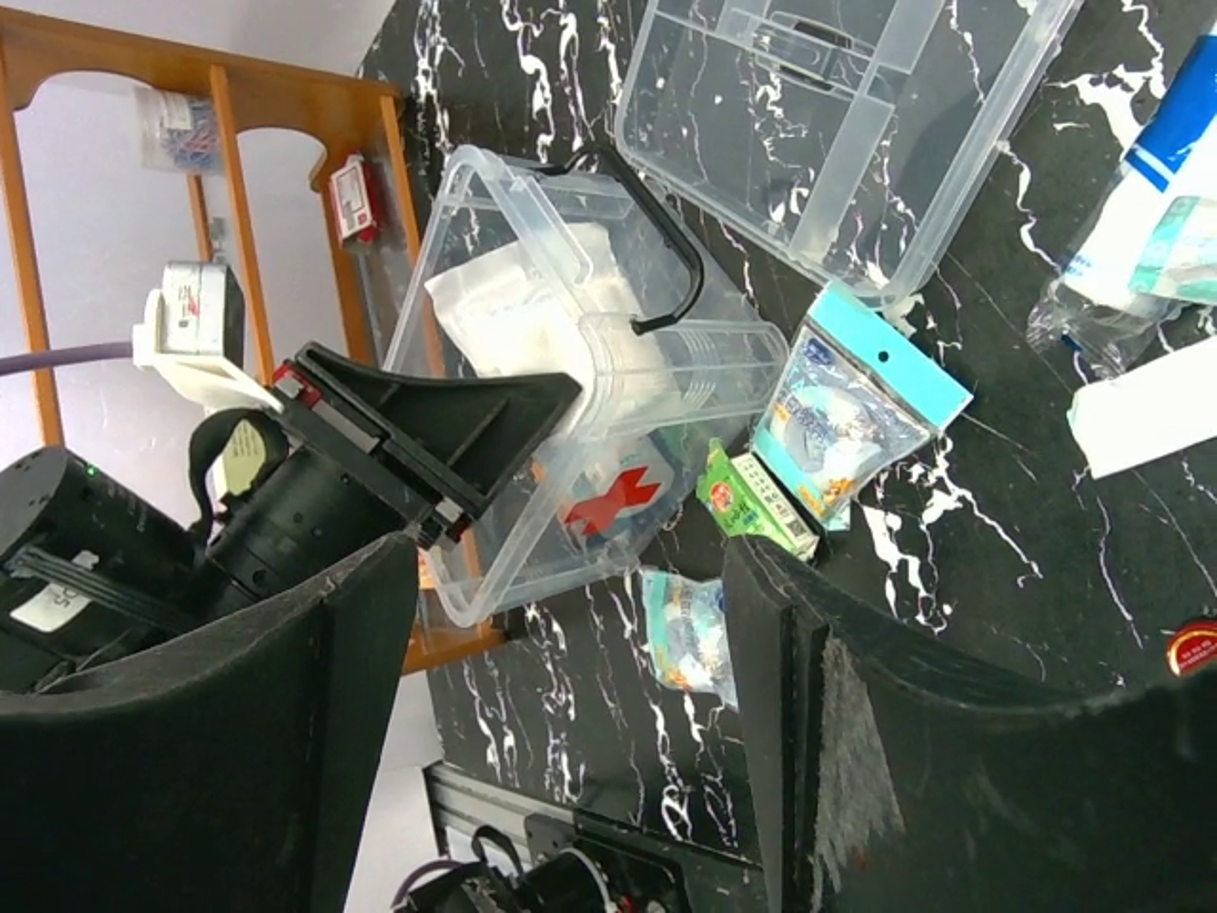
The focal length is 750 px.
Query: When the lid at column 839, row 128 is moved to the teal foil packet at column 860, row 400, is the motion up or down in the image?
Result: Down.
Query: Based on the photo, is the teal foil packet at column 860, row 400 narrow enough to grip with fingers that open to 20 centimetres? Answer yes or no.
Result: Yes.
